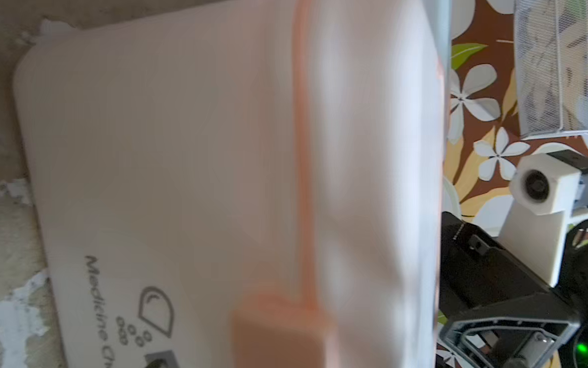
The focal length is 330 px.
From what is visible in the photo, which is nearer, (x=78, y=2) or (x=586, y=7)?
(x=78, y=2)

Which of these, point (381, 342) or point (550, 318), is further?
point (550, 318)

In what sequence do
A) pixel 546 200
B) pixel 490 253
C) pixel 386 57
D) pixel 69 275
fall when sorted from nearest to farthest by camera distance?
pixel 386 57
pixel 69 275
pixel 546 200
pixel 490 253

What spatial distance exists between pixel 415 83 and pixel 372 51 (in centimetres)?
1.2

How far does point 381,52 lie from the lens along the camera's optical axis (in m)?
0.072

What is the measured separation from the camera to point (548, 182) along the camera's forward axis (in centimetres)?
20.0

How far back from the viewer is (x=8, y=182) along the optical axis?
5.82 inches

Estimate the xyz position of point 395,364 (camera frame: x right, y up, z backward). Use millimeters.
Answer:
(29, -47, -89)

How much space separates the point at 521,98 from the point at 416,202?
2.080 feet

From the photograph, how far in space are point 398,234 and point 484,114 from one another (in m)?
0.662

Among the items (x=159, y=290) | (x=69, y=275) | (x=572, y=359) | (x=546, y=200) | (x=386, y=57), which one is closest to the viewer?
(x=386, y=57)

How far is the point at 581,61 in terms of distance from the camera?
1.775 ft

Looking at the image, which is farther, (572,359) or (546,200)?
(572,359)

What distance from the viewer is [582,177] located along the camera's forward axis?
0.625 feet

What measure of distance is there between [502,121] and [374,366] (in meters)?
0.668

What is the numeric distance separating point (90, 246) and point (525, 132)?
0.680 m

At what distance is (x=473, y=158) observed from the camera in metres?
0.639

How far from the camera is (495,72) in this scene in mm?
609

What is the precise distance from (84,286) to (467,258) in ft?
0.801

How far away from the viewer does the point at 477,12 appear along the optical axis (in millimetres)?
618

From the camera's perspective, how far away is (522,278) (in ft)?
0.702

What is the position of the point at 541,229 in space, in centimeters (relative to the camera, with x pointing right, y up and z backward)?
(17.5, -3.0, -21.4)

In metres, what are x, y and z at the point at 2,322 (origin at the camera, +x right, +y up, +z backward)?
(-0.113, -0.051, -0.146)
